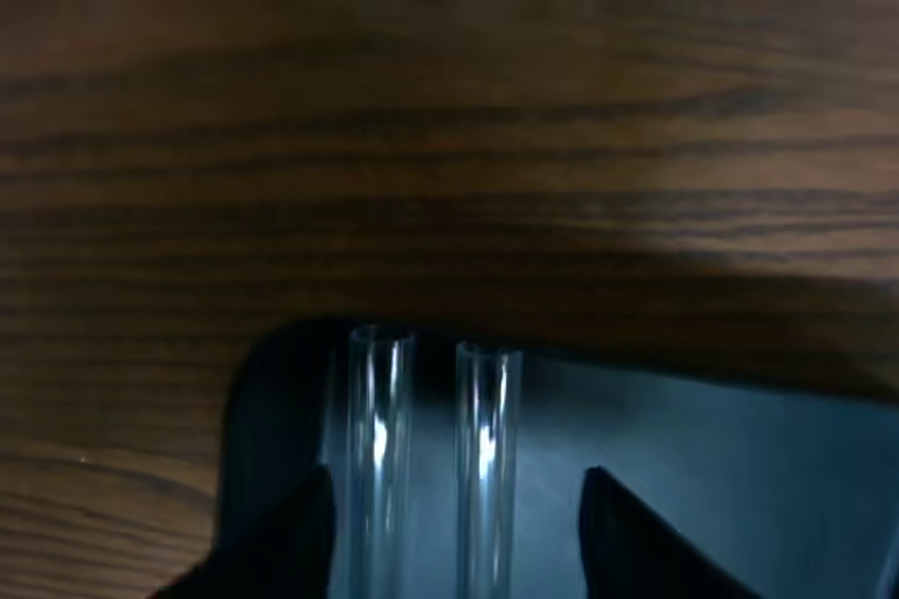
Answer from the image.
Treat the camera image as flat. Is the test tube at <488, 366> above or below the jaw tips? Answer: Above.
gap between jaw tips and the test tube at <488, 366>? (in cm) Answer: Approximately 5.2 centimeters.
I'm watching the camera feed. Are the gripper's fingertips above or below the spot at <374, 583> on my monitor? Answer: Above.
